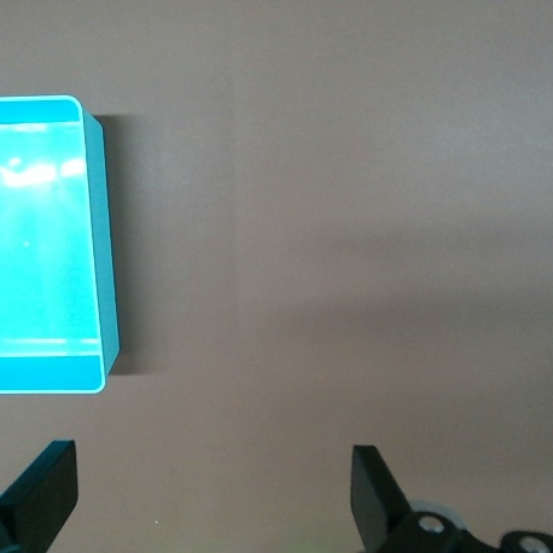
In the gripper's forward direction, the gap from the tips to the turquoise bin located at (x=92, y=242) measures 0.35 metres.
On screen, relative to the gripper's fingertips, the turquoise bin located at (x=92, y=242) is higher.
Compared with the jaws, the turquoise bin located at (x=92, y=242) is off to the left.
